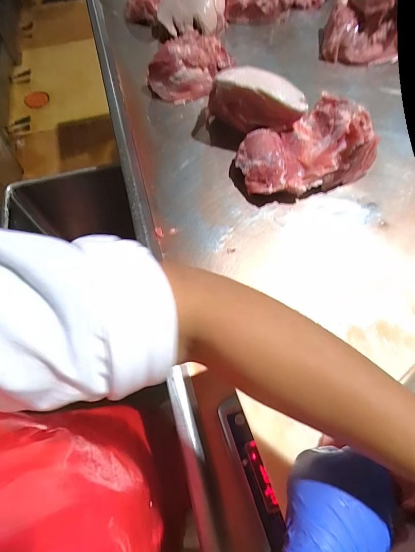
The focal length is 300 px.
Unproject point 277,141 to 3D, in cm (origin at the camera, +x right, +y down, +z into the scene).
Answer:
(15.6, -30.1, 65.9)

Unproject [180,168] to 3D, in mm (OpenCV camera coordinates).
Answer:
(-64, -262, 717)

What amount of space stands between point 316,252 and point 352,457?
1.468ft

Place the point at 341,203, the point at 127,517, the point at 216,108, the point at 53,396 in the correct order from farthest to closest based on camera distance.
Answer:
1. the point at 216,108
2. the point at 341,203
3. the point at 127,517
4. the point at 53,396

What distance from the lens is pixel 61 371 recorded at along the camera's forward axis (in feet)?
0.499

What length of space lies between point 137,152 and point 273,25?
0.693 m

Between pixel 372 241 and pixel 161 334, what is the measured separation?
615mm

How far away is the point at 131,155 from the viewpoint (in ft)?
2.380

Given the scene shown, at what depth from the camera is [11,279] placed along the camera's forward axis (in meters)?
0.147

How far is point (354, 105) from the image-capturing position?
653 millimetres

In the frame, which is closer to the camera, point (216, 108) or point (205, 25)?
point (216, 108)

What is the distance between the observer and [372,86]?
90.3cm

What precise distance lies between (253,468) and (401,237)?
21.58 inches

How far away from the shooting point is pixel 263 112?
0.660 metres

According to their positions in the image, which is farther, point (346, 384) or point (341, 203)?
point (341, 203)

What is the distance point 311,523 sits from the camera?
0.213 m

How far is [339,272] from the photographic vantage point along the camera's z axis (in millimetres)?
618

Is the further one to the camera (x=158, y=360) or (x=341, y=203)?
(x=341, y=203)

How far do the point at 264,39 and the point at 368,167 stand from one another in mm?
646

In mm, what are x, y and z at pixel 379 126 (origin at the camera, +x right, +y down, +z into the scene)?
(458, -398, 786)

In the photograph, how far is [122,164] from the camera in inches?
28.32

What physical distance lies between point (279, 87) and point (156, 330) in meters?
0.682

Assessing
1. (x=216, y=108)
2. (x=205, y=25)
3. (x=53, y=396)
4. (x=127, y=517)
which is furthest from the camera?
(x=205, y=25)
